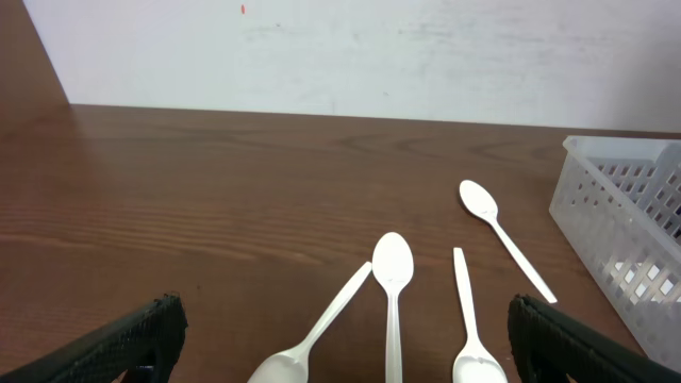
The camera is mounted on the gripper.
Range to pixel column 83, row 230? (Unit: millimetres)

It's 361 millimetres away.

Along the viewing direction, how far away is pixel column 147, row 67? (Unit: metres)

Pixel column 147, row 67 sits about 0.590 metres away.

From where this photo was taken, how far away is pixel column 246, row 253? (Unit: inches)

Roughly 13.3 inches from the viewpoint.

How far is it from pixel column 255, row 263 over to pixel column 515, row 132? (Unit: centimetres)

roughly 47.2 centimetres

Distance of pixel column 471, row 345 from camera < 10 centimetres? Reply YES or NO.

NO

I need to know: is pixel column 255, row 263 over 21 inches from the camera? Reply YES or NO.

NO

